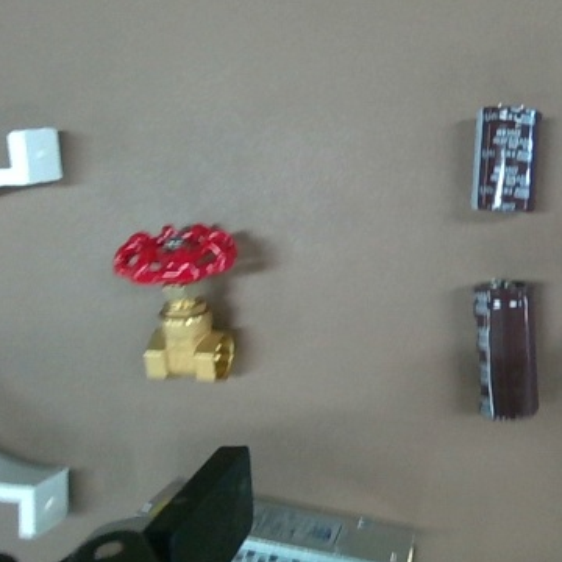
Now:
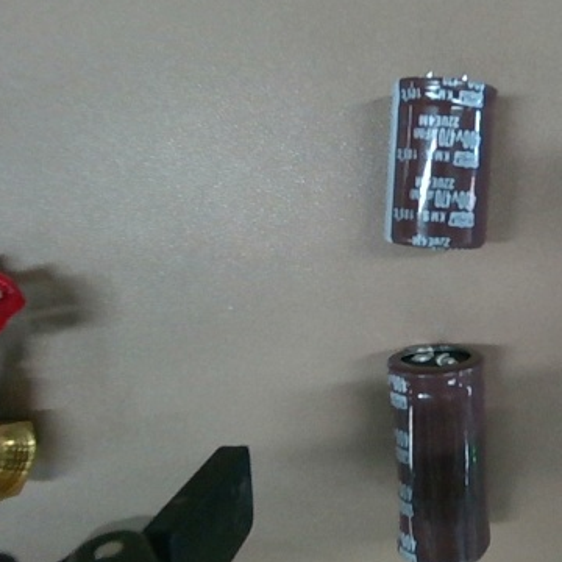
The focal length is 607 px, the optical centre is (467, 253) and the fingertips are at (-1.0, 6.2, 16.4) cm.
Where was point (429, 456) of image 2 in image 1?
[500, 345]
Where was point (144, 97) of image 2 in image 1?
[312, 121]
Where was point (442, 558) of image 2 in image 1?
[509, 410]
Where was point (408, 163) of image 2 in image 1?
[488, 159]
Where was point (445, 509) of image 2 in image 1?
[509, 379]
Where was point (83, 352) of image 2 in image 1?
[267, 288]
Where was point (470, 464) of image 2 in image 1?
[527, 351]
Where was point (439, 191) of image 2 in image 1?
[508, 175]
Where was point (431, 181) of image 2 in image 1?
[505, 170]
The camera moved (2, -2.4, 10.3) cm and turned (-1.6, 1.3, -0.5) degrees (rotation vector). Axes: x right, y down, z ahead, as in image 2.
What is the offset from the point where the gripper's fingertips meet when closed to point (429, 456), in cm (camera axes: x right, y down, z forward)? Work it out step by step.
Match in image 1: (500, 345)
Lens distortion: small
Without the rotation = (500, 345) rotated by (1.6, -1.3, 0.5) degrees = (485, 328)
Disparity in y = 328 - 456 = -128 px
Pixels from centre = 328 - 253 = 75 px
Depth = (focal length * move down - pixels from centre * move ahead) / disparity = (607 * (-2.4) - 75 * 10.3) / (-128) = (-1456.8 - 772.5) / (-128) = -2229.3 / (-128) = 17.4 cm
Right of the camera = (x - centre x) * depth / focal length = (429 - 467) * 17.4 / 607 = -1.1 cm
Down from the camera = (y - centre y) * depth / focal length = (456 - 253) * 17.4 / 607 = 5.8 cm
Offset = (right, down, depth) - fingertips = (-1.1, 5.8, 17.4) - (-1.0, 6.2, 16.4) = (-0.1, -0.4, 1.0) cm
If I closed now, would that point be between the fingertips? maybe
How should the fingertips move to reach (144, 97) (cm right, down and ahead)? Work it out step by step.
Match in image 1: (312, 121)
Lens distortion: small
Without the rotation = (312, 121) rotated by (1.6, -1.3, 0.5) degrees = (297, 101)
Disparity in x = 297 - 144 = 153 px
Pixels from centre = 297 - 467 = -170 px
Depth = (focal length * move right - pixels from centre * move ahead) / disparity = (607 * 2 - (-170) * 10.3) / 153 = (1214 - (-1751)) / 153 = 2965 / 153 = 19.4 cm
Right of the camera = (x - centre x) * depth / focal length = (144 - 467) * 19.4 / 607 = -10.3 cm
Down from the camera = (y - centre y) * depth / focal length = (97 - 253) * 19.4 / 607 = -5.0 cm
Offset = (right, down, depth) - fingertips = (-10.3, -5.0, 19.4) - (-1.0, 6.2, 16.4) = (-9.3, -11.2, 3.0) cm
If I closed now, would that point be between the fingertips? no
